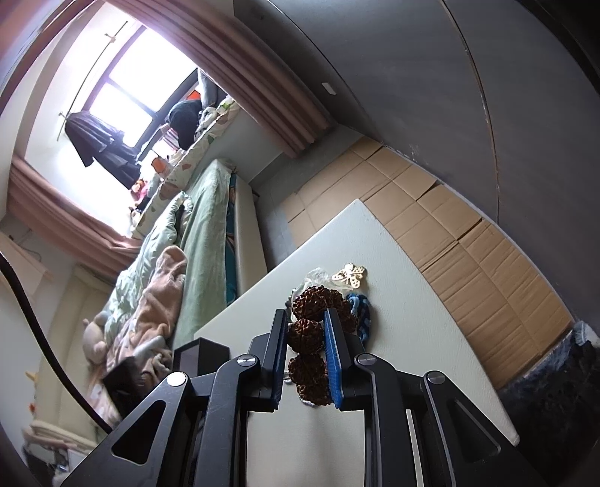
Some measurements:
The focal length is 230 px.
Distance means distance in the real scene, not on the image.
[request] distance point column 270, row 373 and point column 213, row 153
[reply] 176.7 cm.
[request] Determine whether point column 231, row 210 or point column 213, row 153 is closer to the camera.
[reply] Point column 231, row 210.
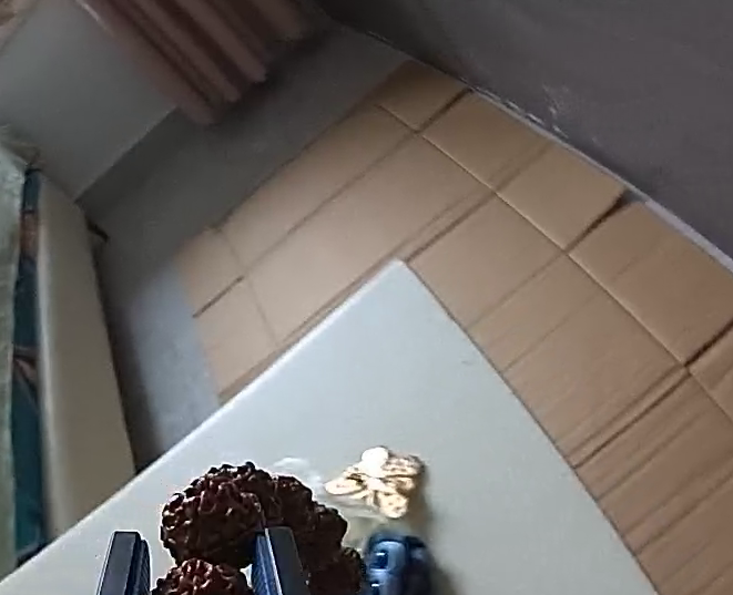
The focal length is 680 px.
[request] distance point column 520, row 299 and point column 635, row 26
[reply] 39.5 cm.
[request] Determine whether point column 274, row 18 or point column 603, row 300 is closer to the camera.
[reply] Point column 603, row 300.
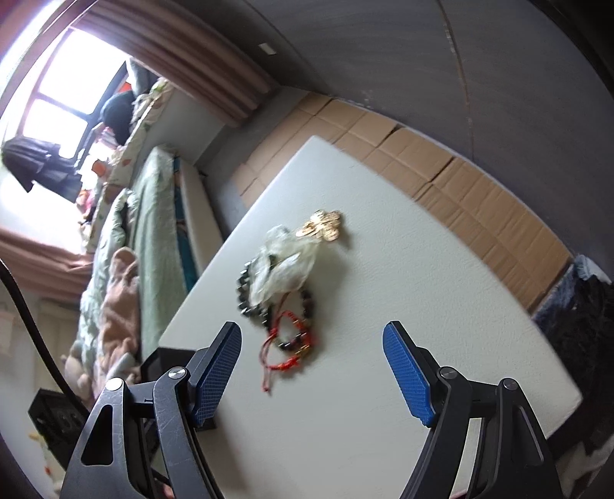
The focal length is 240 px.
[request] distance point column 236, row 119 and point column 332, row 318
[reply] 153.9 cm.
[request] Determine whether point column 346, row 264 or point column 466, row 134 is closer to the camera.
[reply] Point column 346, row 264.
